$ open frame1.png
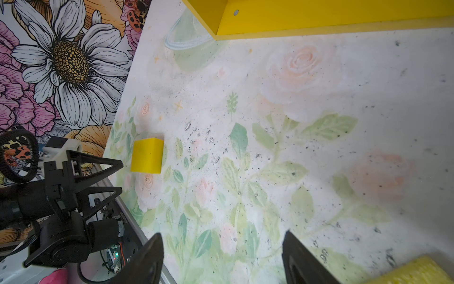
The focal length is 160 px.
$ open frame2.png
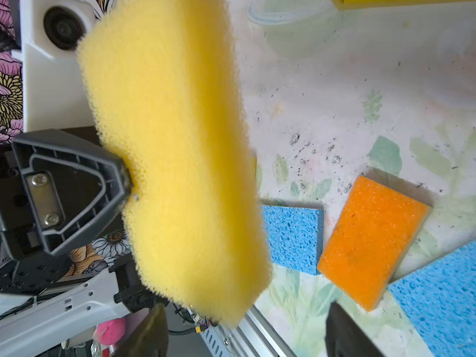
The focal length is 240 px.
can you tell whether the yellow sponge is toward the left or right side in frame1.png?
Left.

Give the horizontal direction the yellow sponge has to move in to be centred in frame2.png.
Right.

